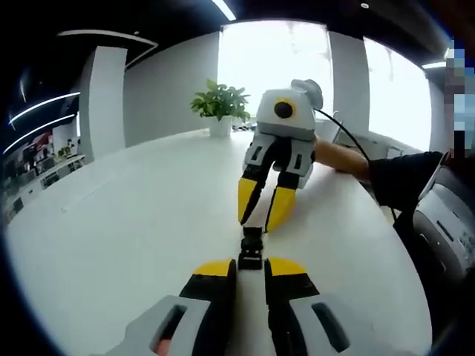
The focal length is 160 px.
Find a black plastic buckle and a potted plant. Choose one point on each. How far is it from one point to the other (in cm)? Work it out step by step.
Black plastic buckle: at (249, 259), depth ≈ 13.0 cm
Potted plant: at (223, 103), depth ≈ 79.3 cm
Difference across the image ≈ 54.7 cm
Depth difference = 79.3 - 13.0 = 66.3 cm
Distance = √(difference across the image² + depth difference²) = √(54.7² + 66.3²) = 86.0 cm
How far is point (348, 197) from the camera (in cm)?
23.5
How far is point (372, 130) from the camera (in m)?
1.71
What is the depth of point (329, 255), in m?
0.13
